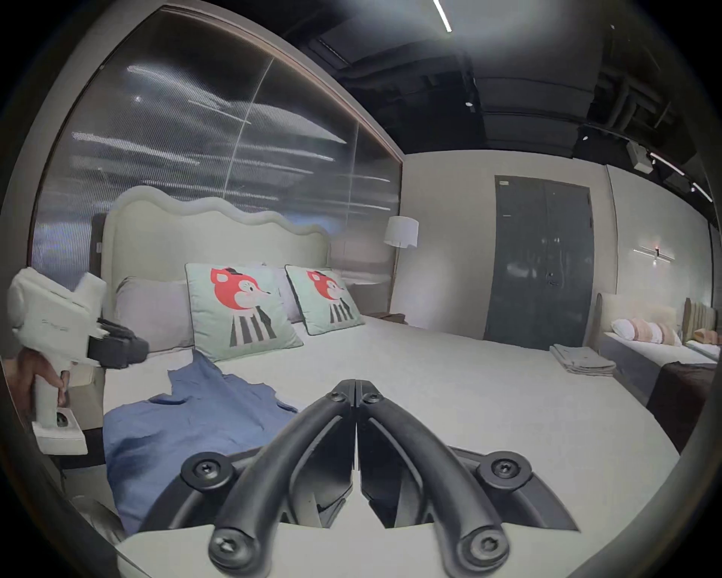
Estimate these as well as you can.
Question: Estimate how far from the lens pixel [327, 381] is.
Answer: 56.9 centimetres

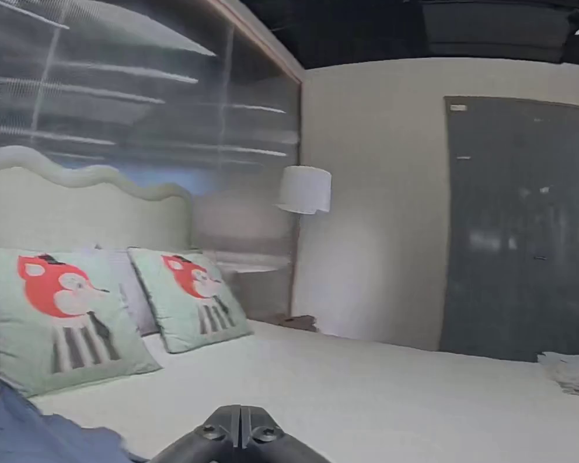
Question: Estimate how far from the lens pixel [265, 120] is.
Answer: 263.2 centimetres

